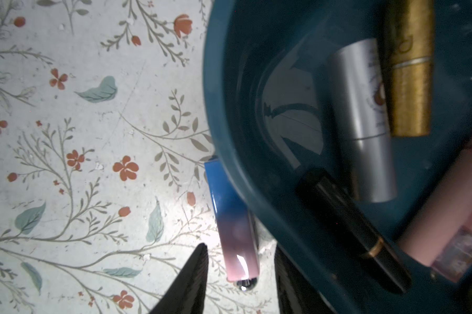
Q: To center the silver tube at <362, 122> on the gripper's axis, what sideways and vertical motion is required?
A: It's 5.7 cm to the right and 6.2 cm up.
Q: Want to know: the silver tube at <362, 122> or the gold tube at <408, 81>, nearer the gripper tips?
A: Looks like the silver tube.
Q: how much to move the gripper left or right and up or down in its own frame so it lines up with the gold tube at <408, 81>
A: To line the gripper up with the gold tube at <408, 81> in its own frame, it should move 8.2 cm to the right and 7.9 cm up.
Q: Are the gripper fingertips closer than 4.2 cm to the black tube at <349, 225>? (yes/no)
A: No.
